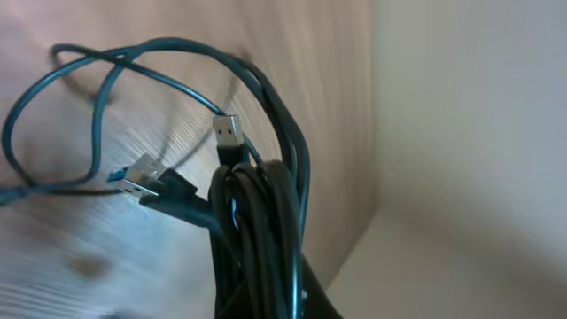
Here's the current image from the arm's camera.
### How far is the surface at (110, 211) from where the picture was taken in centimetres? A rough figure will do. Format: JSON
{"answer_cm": 25}

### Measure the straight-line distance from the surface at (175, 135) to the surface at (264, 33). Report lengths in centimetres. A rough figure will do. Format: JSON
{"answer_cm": 13}

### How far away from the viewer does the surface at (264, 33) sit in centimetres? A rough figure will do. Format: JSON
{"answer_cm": 29}

